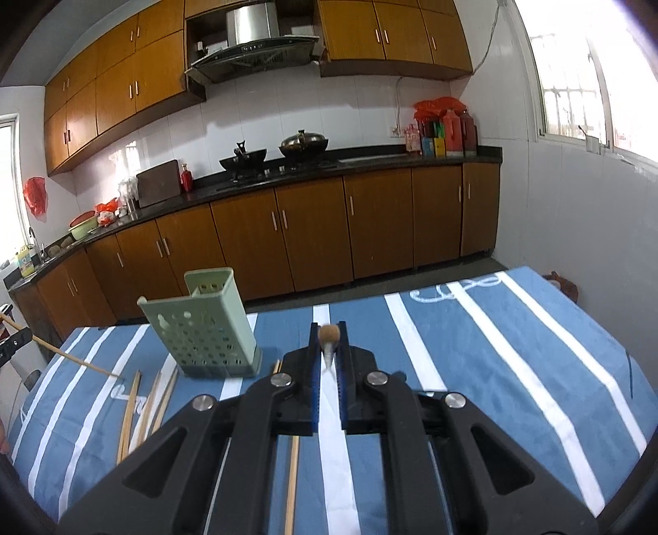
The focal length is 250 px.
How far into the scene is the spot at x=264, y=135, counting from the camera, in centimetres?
164.8 centimetres
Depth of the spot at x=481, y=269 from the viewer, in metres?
1.607 metres
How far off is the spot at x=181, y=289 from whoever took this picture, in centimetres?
146.6 centimetres
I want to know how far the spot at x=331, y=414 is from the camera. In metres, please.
0.258 metres
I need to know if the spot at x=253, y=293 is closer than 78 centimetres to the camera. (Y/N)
N
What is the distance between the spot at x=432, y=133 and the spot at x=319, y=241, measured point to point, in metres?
1.274 metres
